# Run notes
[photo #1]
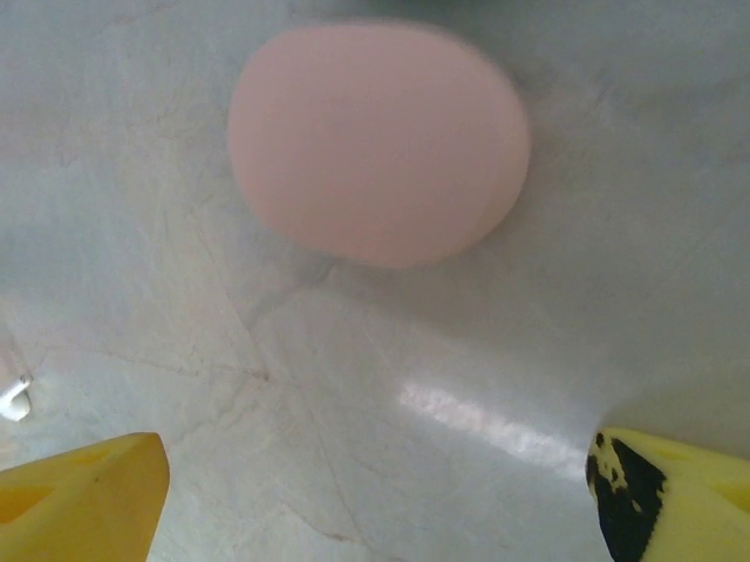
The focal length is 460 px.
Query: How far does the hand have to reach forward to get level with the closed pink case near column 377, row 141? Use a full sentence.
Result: Along where the gripper points, the separation between its tips and the closed pink case near column 377, row 141 is 1.2 cm.
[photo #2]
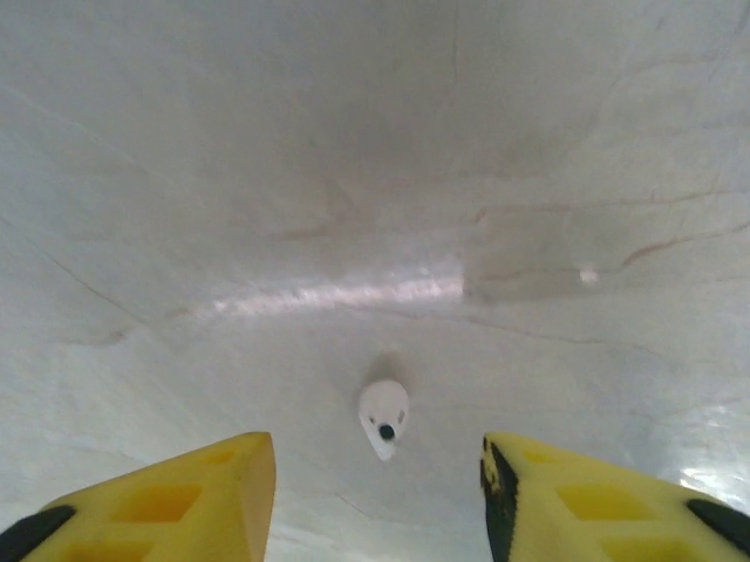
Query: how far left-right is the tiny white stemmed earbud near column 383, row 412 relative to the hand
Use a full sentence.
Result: The lateral shift required before the jaws line up with the tiny white stemmed earbud near column 383, row 412 is 0.2 cm to the right.
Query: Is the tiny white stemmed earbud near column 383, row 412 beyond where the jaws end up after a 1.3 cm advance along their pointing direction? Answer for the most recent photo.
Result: yes
